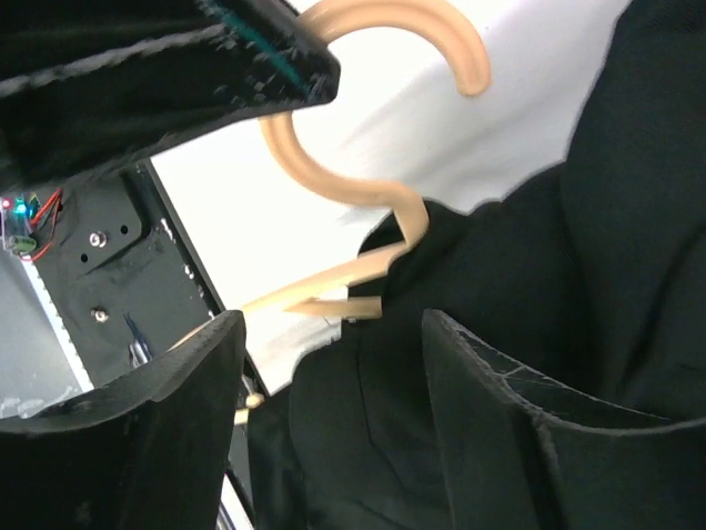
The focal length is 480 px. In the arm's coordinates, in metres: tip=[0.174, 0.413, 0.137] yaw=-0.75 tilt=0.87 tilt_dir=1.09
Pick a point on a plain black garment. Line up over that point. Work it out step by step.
Plain black garment: pixel (664, 205)
Spot straight below the gripper: (363, 301)
Offset right in the picture ≈ 0.097 m
Offset up in the picture ≈ 0.035 m
Picture right, in the arm's axes = (cos(yaw), sin(yaw)) = (cos(-0.75), sin(-0.75)) = (0.732, -0.682)
Picture up, in the arm's axes = (-sin(yaw), cos(yaw)) = (0.682, 0.732)
Move = offset right * picture right + offset up * picture up = 0.097 * (0.732, -0.682) + 0.035 * (0.682, 0.732) = (0.095, -0.041) m
New position = tip + move = (0.174, 0.413) + (0.095, -0.041) = (0.269, 0.372) m
Distance to move = sqrt(0.095^2 + (-0.041)^2) = 0.103 m
Lined up before the move (within 0.02 m)? 0.103 >= 0.02, so no
